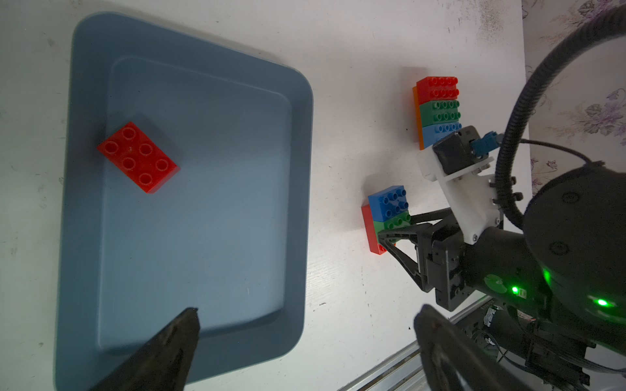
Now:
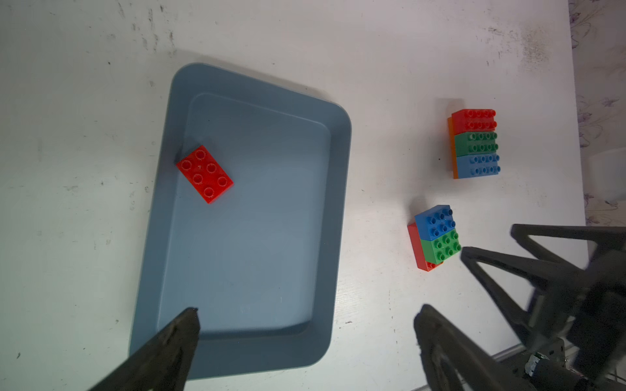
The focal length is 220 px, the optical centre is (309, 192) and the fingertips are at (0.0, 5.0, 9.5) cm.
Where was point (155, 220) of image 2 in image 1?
[73, 217]
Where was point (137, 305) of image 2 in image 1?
[59, 323]
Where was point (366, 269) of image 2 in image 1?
[338, 248]
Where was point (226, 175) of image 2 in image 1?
[166, 158]
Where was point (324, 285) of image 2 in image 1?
[294, 271]
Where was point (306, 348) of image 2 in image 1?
[279, 337]
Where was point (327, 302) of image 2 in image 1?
[297, 289]
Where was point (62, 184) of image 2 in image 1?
out of view
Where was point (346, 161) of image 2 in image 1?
[309, 138]
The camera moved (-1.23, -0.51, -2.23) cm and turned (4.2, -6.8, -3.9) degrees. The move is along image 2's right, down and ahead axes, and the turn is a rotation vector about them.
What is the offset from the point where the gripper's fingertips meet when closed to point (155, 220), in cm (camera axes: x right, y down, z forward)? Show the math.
In image 1: (73, 217)
Lens distortion: small
With the camera's turn undone = (73, 217) rotated by (-4.2, 6.8, 3.9) degrees = (120, 216)
Shift in x = 120 − 155 = -35 px
Pixels from centre = 120 − 309 = -189 px
Depth = (focal length × move right − pixels from centre × move ahead) / shift = (220 × (-1.23) − (-189) × (-2.23)) / (-35) = (-270.6 − 421.47) / (-35) = -692.07 / (-35) = 19.8 cm
Right of the camera ≈ -13.9 cm
Down from the camera ≈ 2.3 cm
From the fingertips = (right, down, depth) − fingertips = (-13.9, 2.3, 19.8) − (0.0, 5.0, 9.5) = (-13.9, -2.7, 10.3) cm
If I closed now, would that point be between the fingertips? no
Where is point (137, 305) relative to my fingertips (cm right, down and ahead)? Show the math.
In image 1: (59, 323)
Lens distortion: small
With the camera's turn undone = (59, 323) rotated by (-4.2, 6.8, 3.9) degrees = (96, 313)
Shift in x = 96 − 137 = -41 px
Pixels from centre = 96 − 309 = -213 px
Depth = (focal length × move right − pixels from centre × move ahead) / shift = (220 × (-1.23) − (-213) × (-2.23)) / (-41) = (-270.6 − 474.99) / (-41) = -745.59 / (-41) = 18.2 cm
Right of the camera ≈ -14.3 cm
Down from the camera ≈ 8.8 cm
From the fingertips = (right, down, depth) − fingertips = (-14.3, 8.8, 18.2) − (0.0, 5.0, 9.5) = (-14.3, 3.8, 8.7) cm
If I closed now, would that point be between the fingertips? no
